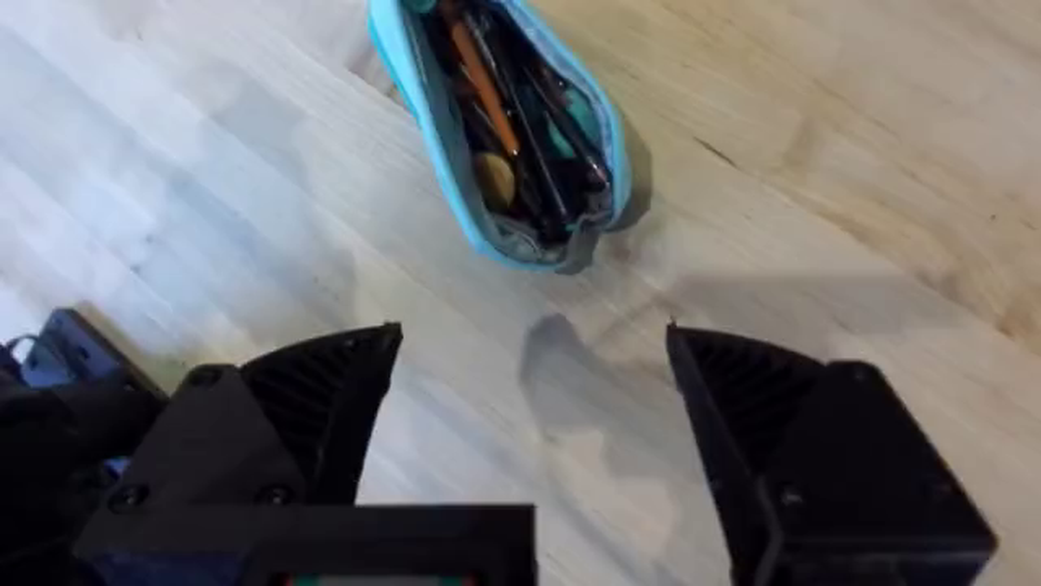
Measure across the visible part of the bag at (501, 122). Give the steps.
Physical span ≈ 9.2 cm
Opposite edges: (429, 156), (596, 78)
Span in pixels = √((596 − 429)² + (156 − 78)²) = 184 px
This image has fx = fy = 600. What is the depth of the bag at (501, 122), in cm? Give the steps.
Depth = focal length × physical span / span in pixels = 600 × 9.2 / 184 = 30.0 cm
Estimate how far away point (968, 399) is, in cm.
33.5
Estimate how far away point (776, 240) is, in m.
0.360
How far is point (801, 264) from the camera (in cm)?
35.6
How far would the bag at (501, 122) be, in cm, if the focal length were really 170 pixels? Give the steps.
Depth = focal length × physical span / span in pixels = 170 × 9.2 / 184 = 8.5 cm
